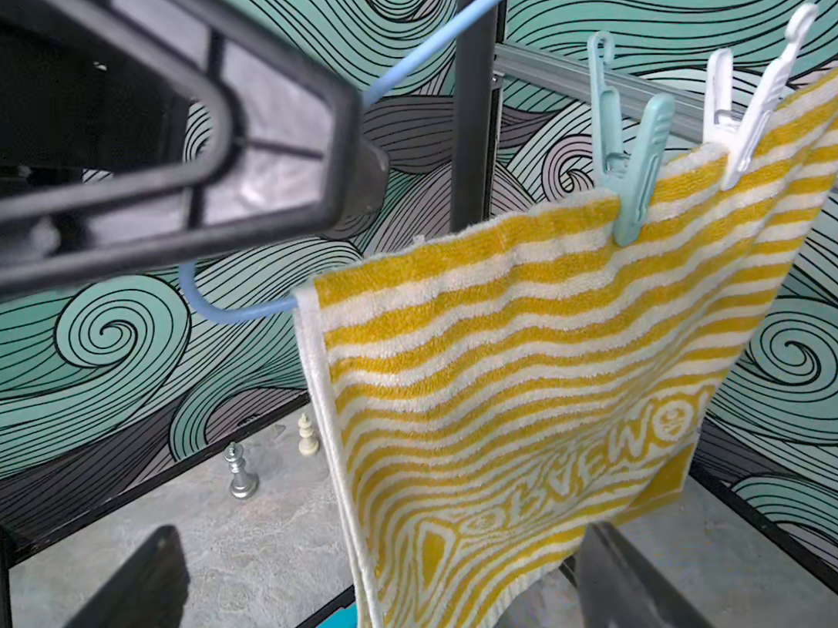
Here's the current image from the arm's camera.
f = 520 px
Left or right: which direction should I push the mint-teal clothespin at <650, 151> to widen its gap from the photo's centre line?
Right
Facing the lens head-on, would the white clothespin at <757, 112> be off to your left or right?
Left
